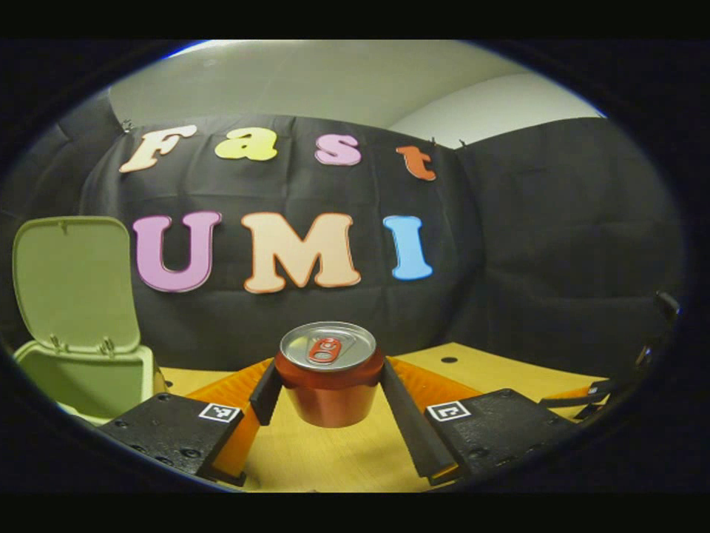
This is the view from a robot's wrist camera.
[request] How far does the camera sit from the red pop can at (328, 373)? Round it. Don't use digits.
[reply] four inches
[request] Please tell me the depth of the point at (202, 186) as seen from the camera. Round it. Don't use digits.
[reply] twenty-four inches
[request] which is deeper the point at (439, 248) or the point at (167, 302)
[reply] the point at (439, 248)
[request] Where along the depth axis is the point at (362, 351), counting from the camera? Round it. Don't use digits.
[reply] five inches
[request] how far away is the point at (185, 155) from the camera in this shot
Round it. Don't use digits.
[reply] twenty-four inches
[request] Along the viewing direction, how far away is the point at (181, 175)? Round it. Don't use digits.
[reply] twenty-three inches
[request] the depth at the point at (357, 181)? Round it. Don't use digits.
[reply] thirty-two inches
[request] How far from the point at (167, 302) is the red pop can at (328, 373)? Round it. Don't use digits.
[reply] twenty-seven inches
